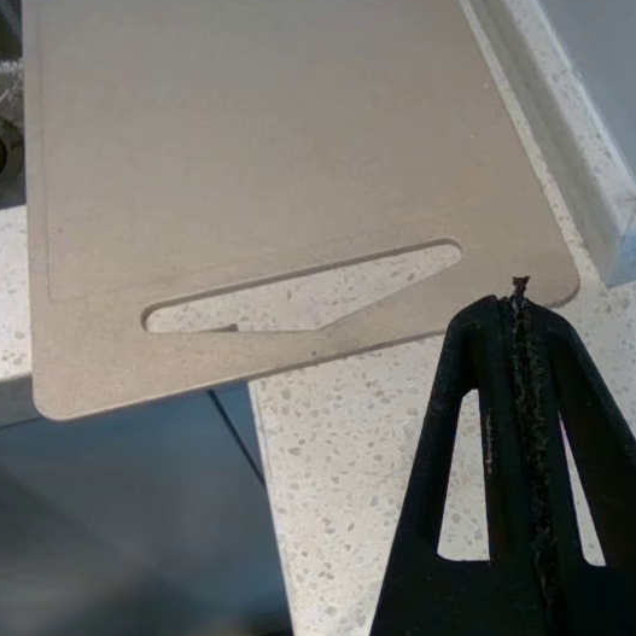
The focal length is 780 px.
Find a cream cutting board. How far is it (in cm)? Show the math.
Location: (273, 136)
Edges: (26, 167), (523, 149)
Size in pixels = √((523 - 26)² + (167 - 149)²) = 497 px
Physical size ≈ 25.3 cm
Depth = focal length × physical size / size in pixels = 780 × 25.3 / 497 = 39.7 cm
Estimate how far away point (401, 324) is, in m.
0.347
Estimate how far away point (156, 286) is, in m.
0.361
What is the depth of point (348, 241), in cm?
36.8
